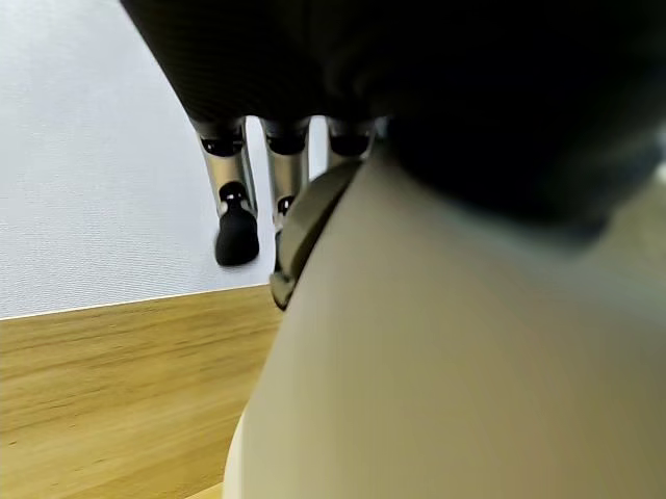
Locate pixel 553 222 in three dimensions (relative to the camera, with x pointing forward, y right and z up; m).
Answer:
(0.064, 0.041, 0.009)

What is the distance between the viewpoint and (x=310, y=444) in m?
0.062

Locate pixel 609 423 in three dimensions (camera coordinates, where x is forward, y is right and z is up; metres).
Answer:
(0.049, 0.040, -0.023)

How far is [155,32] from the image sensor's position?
0.050 metres

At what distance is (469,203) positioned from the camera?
0.208 feet

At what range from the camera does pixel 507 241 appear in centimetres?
6.1

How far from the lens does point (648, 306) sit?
0.063 meters

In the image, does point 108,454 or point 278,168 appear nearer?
point 108,454

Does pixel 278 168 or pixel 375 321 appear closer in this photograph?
pixel 375 321

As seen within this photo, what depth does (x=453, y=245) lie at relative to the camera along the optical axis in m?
0.059

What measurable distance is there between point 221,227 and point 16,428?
93mm

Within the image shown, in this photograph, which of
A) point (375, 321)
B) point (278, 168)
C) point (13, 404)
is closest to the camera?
point (375, 321)

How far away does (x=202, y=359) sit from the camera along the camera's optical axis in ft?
0.376

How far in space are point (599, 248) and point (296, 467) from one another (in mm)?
78

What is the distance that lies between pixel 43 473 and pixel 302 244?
103 mm

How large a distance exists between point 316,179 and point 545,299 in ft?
0.167

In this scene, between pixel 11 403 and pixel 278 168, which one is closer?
pixel 11 403

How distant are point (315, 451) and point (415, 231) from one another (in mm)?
45

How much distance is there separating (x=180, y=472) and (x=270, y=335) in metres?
0.055

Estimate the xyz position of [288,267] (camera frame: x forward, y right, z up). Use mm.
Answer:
(71, -11, 0)

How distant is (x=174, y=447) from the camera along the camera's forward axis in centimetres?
10.9

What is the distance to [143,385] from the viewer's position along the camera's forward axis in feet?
0.367

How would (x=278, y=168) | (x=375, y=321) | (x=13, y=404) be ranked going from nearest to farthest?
(x=375, y=321) → (x=13, y=404) → (x=278, y=168)
